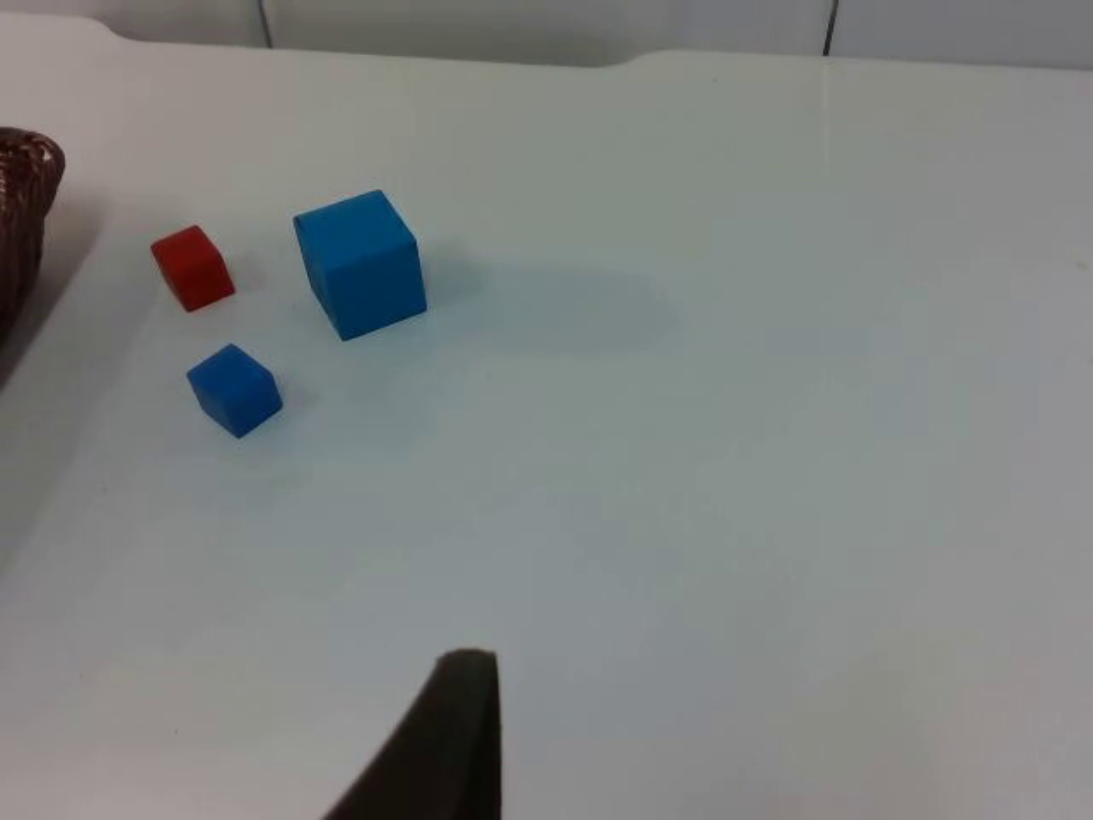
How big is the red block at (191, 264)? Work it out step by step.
True size ~ 4.1 cm
Edge pixels: (176, 233), (211, 303)
Apparent size = sqrt((211 - 176)**2 + (303 - 233)**2) = 78 px
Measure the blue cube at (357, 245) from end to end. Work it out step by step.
True size ~ 6.8 cm
Edge pixels: (343, 200), (383, 327)
Apparent size = sqrt((383 - 343)**2 + (327 - 200)**2) = 133 px
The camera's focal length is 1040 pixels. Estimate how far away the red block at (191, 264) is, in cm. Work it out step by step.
Depth = focal length * true size / apparent size = 1040 * 4.1 / 78 = 54.7 cm
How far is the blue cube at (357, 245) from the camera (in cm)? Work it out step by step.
Depth = focal length * true size / apparent size = 1040 * 6.8 / 133 = 53.2 cm
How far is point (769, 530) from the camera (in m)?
0.465
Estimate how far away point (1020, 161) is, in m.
0.643
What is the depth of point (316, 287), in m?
0.551
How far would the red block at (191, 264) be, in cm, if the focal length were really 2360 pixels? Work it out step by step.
Depth = focal length * true size / apparent size = 2360 * 4.1 / 78 = 124.1 cm
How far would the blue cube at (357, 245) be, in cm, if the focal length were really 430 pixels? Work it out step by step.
Depth = focal length * true size / apparent size = 430 * 6.8 / 133 = 22.0 cm
